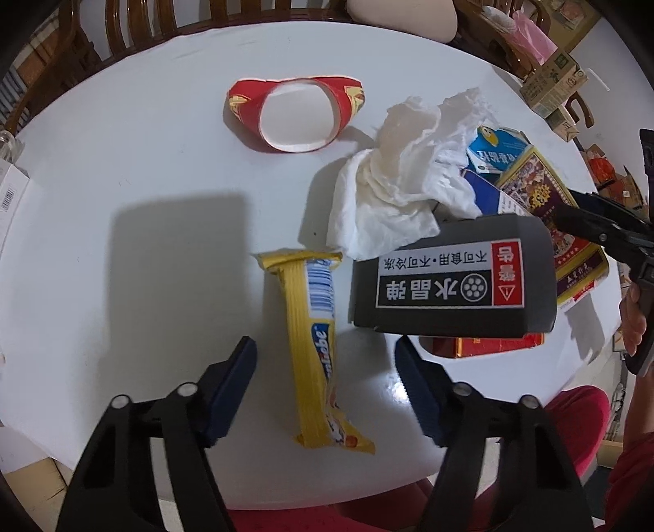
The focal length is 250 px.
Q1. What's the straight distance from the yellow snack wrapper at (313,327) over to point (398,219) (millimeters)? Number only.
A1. 57

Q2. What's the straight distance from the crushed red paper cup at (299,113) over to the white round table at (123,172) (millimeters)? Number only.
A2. 136

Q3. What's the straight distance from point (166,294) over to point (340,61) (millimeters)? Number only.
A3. 243

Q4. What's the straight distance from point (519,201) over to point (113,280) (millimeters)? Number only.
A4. 273

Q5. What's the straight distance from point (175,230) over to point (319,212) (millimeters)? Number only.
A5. 86

